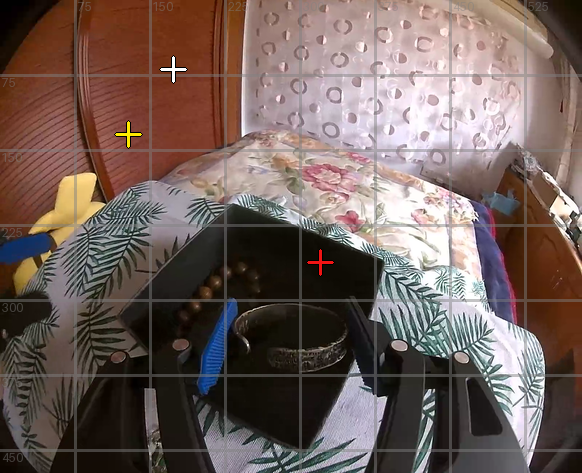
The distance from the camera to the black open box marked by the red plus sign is 16.3 cm.
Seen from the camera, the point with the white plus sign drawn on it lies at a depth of 63.8 cm.
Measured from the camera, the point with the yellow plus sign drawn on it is 61.9 cm away.
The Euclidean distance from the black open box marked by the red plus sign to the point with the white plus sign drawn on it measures 104.3 cm.
